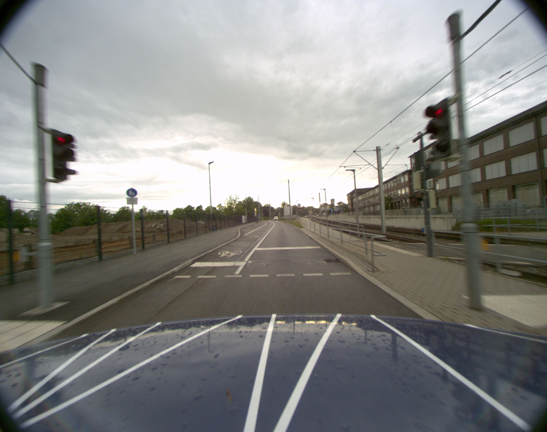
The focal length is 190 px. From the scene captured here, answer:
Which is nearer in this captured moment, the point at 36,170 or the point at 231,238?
the point at 36,170

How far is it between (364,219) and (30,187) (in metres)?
34.3

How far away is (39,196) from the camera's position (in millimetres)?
3263

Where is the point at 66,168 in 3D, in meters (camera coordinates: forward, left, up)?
(3.61, 3.91, 0.94)

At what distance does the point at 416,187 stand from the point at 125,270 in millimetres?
10069

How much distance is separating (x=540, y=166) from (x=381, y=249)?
1494 inches

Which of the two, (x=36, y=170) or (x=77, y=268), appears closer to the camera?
(x=36, y=170)

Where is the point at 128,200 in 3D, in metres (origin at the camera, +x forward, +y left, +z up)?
(8.51, 6.46, 0.77)

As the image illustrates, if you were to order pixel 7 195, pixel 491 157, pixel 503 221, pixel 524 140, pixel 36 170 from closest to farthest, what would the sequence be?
1. pixel 36 170
2. pixel 503 221
3. pixel 524 140
4. pixel 491 157
5. pixel 7 195

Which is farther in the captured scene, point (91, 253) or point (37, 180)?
point (91, 253)

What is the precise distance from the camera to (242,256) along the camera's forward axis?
26.9ft

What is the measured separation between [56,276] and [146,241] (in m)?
9.78

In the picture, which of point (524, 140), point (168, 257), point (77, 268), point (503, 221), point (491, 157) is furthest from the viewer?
point (491, 157)

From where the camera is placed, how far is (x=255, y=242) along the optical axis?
12.4 m

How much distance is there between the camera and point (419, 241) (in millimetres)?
11710

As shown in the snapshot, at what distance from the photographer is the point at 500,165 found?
1268 inches

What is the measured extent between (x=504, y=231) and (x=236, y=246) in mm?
16523

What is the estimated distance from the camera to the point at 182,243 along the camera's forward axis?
1256cm

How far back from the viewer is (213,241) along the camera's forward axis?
13216mm

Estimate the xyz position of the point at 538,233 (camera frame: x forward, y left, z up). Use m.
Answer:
(10.74, -14.73, -0.84)

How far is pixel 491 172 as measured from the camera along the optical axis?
3361 centimetres

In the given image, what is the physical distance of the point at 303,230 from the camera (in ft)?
61.3

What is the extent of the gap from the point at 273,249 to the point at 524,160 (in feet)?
142
